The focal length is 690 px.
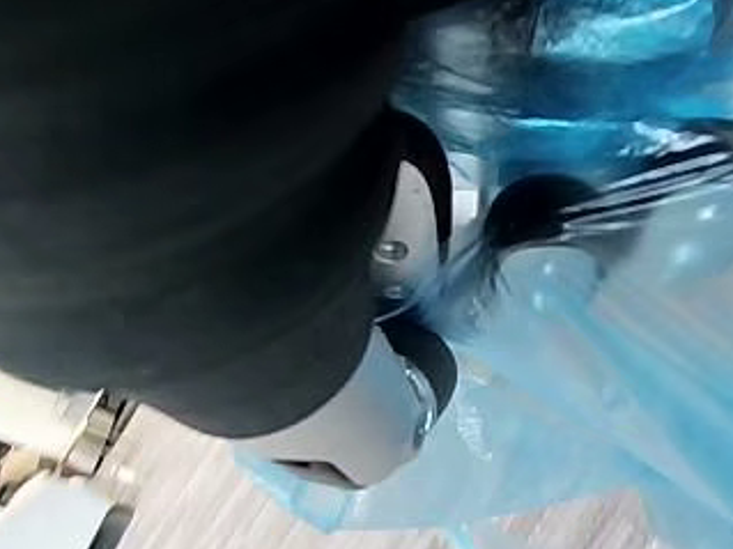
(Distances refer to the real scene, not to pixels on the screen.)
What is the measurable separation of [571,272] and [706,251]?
0.074 ft

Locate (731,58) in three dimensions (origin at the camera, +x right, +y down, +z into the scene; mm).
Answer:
(47, -28, 84)

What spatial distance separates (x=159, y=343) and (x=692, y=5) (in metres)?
0.066

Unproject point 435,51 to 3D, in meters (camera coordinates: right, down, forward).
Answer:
(0.009, -0.028, 0.086)

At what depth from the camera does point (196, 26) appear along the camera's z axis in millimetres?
49

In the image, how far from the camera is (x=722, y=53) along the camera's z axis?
8.2 centimetres

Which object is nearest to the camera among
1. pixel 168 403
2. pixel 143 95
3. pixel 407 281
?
pixel 143 95

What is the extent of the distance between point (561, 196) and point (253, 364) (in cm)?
5.1

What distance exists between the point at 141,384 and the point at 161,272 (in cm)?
1.9

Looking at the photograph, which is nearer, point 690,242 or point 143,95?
point 143,95

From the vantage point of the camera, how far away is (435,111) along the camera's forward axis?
3.87 inches

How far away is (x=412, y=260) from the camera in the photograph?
11.0 centimetres

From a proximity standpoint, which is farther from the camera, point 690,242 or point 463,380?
point 463,380

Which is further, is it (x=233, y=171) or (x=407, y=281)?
(x=407, y=281)

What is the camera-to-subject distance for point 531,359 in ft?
0.417

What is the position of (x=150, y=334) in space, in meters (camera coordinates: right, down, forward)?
(-0.021, 0.006, 0.071)

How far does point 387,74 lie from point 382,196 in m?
0.016

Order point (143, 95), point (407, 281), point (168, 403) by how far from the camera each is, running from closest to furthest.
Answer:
1. point (143, 95)
2. point (168, 403)
3. point (407, 281)

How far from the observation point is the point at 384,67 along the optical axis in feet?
0.202

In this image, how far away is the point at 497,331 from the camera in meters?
0.124

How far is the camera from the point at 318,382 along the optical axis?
0.090 meters

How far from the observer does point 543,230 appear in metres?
0.104

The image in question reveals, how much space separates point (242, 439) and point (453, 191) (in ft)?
0.159
